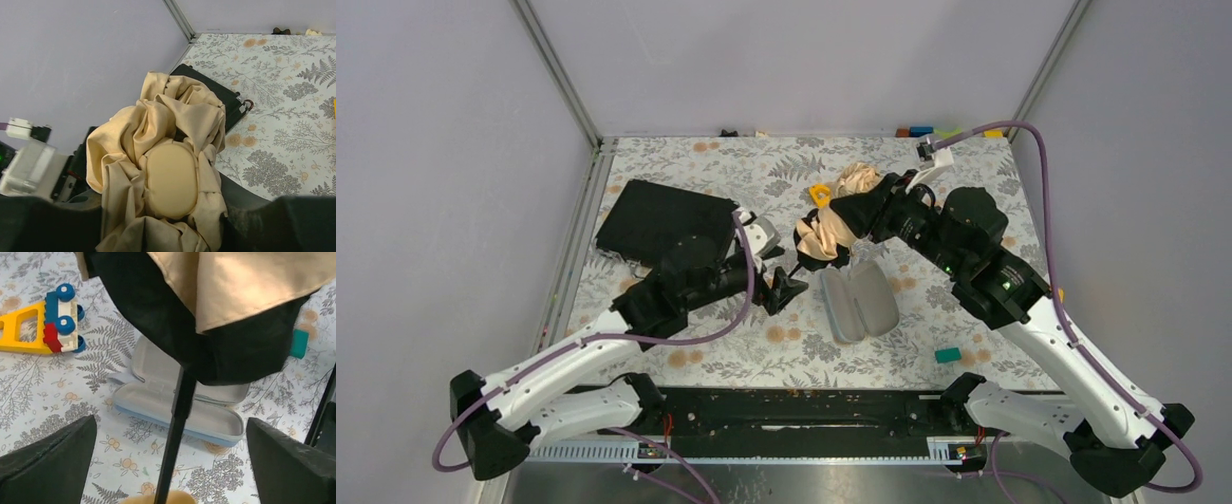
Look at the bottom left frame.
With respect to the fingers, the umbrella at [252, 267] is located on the right.
